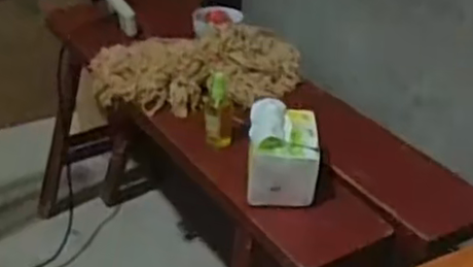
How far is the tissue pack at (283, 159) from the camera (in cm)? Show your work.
Endpoints: (278, 99), (278, 206)
Physical size ≈ 15.3 cm
Apparent size = 206 - 99 = 107 px
Focal length ≈ 700 px
Distance from the camera = focal length · physical size / apparent size = 700 · 15.3 / 107 = 100.1 cm
